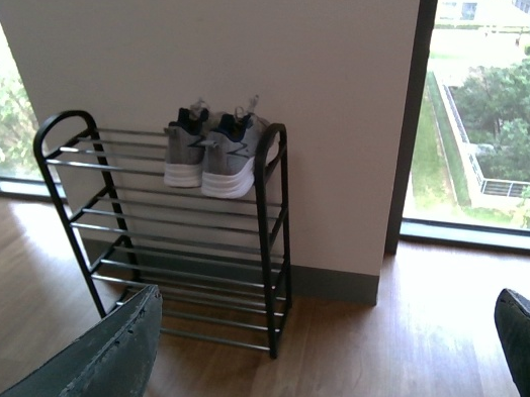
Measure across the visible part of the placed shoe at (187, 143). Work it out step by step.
Real span: about 13.3 cm
Endpoints: (186, 187), (188, 109)
Span in the image = sqrt((188 - 186)^2 + (187 - 109)^2) = 78 px
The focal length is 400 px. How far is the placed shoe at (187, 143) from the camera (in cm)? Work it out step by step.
Distance = focal length * real span / span in the image = 400 * 13.3 / 78 = 68.2 cm
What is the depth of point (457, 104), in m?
1.131
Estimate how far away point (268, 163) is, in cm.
78.7
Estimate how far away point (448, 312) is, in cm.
111.1
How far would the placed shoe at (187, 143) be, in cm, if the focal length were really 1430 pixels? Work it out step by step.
Distance = focal length * real span / span in the image = 1430 * 13.3 / 78 = 243.8 cm
